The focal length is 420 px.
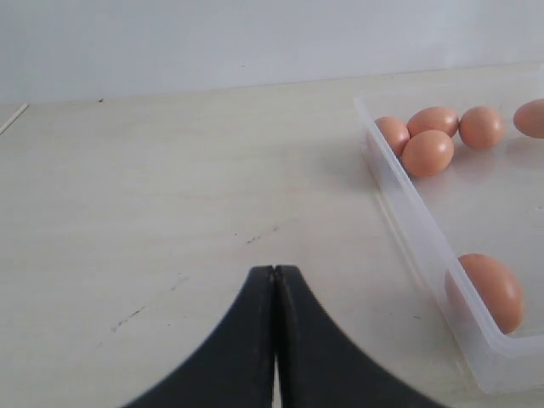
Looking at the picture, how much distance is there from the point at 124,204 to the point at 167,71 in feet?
0.952

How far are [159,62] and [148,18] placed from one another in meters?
0.064

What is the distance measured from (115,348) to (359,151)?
12.60 inches

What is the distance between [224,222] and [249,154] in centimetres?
12.5

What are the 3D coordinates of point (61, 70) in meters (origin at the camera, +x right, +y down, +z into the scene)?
(-0.318, -0.175, 0.643)

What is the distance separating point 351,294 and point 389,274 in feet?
0.122

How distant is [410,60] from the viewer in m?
0.657

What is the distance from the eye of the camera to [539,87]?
0.486 metres

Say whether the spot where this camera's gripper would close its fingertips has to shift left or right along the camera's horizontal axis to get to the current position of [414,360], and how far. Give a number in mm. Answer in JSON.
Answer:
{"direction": "right", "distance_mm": 90}

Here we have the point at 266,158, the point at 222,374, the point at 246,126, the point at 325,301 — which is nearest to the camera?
the point at 222,374

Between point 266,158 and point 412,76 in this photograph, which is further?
point 412,76

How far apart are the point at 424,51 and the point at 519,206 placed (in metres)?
0.349

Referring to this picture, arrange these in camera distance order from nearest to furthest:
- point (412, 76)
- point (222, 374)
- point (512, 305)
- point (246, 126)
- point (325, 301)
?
point (222, 374) < point (512, 305) < point (325, 301) < point (246, 126) < point (412, 76)

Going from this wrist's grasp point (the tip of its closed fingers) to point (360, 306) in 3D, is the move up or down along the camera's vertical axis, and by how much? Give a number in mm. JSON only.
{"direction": "down", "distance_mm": 57}

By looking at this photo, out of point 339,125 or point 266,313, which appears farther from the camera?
point 339,125

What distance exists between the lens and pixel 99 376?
0.277 metres

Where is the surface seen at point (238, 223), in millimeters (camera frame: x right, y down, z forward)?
(-30, 37, 393)

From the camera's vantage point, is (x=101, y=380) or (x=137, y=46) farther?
(x=137, y=46)

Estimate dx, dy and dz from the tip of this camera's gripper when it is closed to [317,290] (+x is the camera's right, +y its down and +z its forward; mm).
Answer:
(34, 49, 201)

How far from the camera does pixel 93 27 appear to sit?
0.607 meters

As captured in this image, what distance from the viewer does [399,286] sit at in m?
0.319

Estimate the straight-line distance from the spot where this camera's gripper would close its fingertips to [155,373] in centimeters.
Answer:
19.5

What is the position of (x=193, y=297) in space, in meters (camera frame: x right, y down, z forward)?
(-0.060, 0.087, 0.326)

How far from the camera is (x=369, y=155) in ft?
1.505

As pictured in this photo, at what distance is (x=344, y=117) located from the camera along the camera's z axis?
0.558m

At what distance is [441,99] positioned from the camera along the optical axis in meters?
0.482

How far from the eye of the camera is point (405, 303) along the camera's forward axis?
30.6 cm
